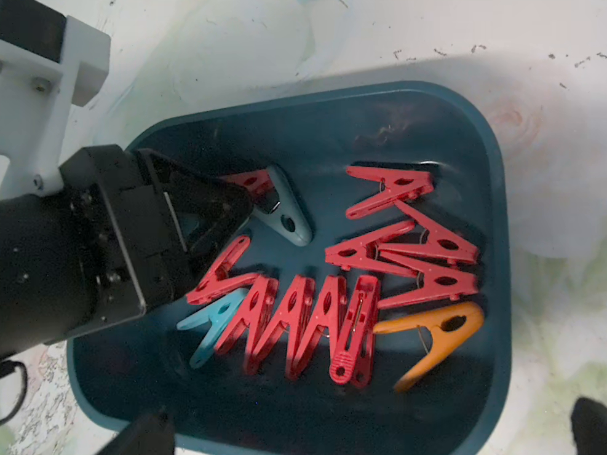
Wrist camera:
Cropping away the half of the image with the red clothespin located at [406, 184], which half would be kept, left or right?
(a) right
(b) left
Answer: b
Sweeping your eyes across this photo in one direction, from which side, right or left, should you start so that the orange clothespin located at [438, 320] is seen before the red peg located at [238, 282]?
(a) left
(b) right
Answer: b
Quick one, camera's view: which side of the orange clothespin located at [438, 320] is closer to the gripper, right or left?
(a) right
(b) left
Answer: b
In a horizontally flipped copy of this photo, is the red clothespin located at [406, 184] to the left or right of the red peg located at [238, 282]?
(a) left
(b) right
Answer: a
